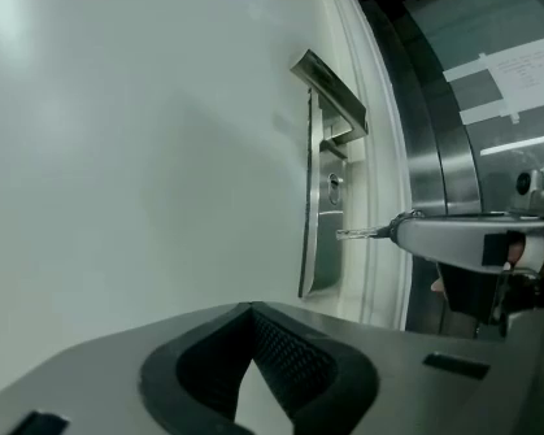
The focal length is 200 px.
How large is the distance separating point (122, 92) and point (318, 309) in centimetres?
28.6

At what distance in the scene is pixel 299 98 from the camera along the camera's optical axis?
0.23 meters

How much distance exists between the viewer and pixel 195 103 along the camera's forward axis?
14.1 cm

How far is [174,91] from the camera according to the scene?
12.9cm

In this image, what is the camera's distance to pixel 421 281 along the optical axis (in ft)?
1.32

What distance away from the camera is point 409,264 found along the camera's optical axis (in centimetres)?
30.5

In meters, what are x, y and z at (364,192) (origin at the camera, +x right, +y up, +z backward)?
(0.131, 0.034, -0.267)

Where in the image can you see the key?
(357, 231)

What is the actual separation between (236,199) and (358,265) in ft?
0.62

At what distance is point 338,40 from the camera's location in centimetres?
32.7

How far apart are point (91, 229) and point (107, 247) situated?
0.01 meters

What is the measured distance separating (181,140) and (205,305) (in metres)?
0.13

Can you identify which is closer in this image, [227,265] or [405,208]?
[227,265]

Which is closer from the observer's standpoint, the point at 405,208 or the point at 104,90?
the point at 104,90

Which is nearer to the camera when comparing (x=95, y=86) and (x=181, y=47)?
(x=95, y=86)

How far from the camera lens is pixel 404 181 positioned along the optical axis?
317 mm

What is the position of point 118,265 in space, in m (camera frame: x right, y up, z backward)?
(-0.097, -0.032, -0.102)

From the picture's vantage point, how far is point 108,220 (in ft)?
0.33
